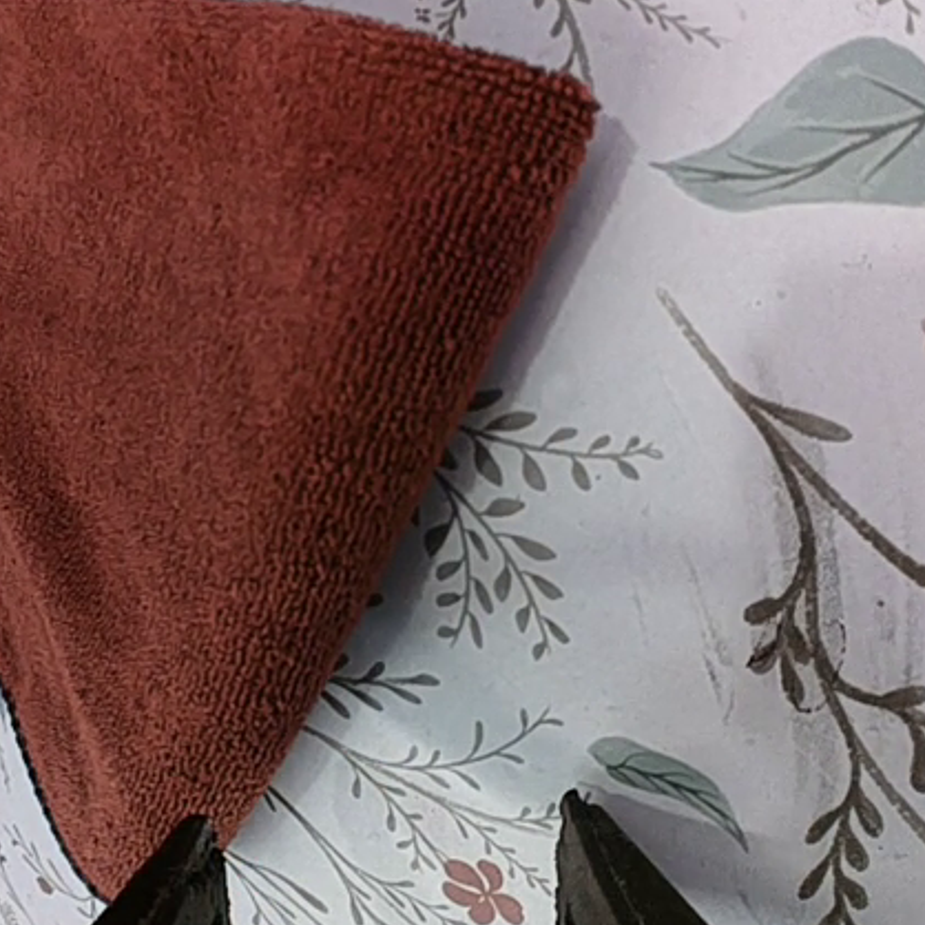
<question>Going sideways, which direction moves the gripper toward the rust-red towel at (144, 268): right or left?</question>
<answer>left</answer>
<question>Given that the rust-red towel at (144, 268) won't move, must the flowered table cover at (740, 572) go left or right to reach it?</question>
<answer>left</answer>
